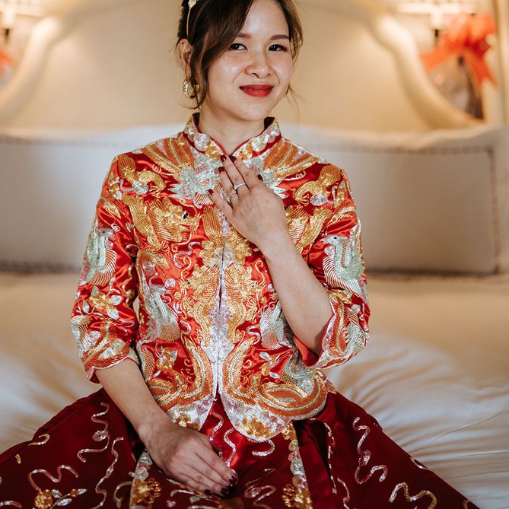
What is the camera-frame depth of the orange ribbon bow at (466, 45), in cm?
275.4
